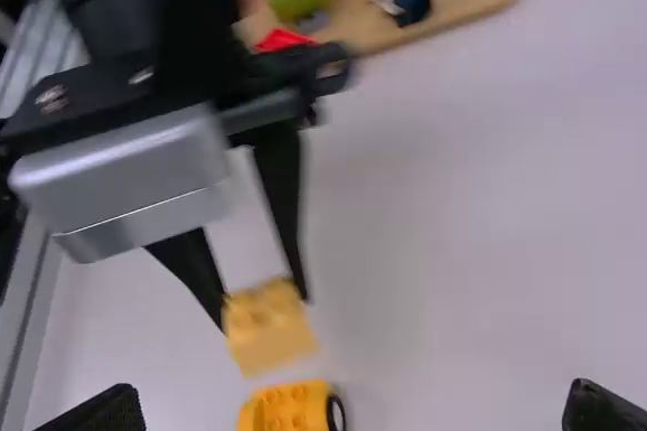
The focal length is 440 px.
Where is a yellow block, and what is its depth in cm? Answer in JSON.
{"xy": [269, 330], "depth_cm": 17.3}
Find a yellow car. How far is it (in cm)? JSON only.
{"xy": [291, 424], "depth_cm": 25.3}
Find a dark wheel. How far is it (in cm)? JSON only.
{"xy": [336, 409], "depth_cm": 27.4}
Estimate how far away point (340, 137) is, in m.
0.38
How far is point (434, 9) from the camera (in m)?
0.41
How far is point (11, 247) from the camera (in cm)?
36.9
